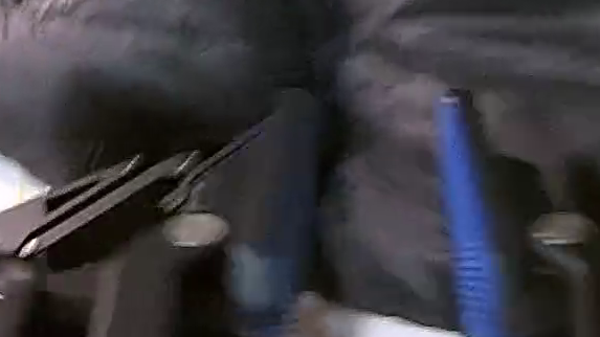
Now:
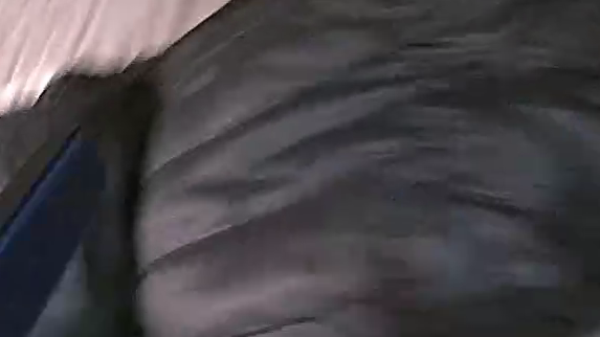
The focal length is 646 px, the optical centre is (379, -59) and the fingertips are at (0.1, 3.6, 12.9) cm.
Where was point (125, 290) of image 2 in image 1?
[308, 35]
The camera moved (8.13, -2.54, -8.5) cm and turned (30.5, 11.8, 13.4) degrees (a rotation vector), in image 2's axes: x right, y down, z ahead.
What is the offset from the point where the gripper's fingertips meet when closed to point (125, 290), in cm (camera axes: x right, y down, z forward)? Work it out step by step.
Same point in image 1: (308, 35)
Lens distortion: too large to triangulate
Estimated depth ~ 22.6 cm
Right of the camera ~ -10.6 cm
Down from the camera ~ 14.6 cm
Offset = (right, down, depth) - fingertips = (-10.6, 14.6, 22.6) - (0.1, 3.6, 12.9) = (-10.7, 11.0, 9.7) cm
Between the fingers? no
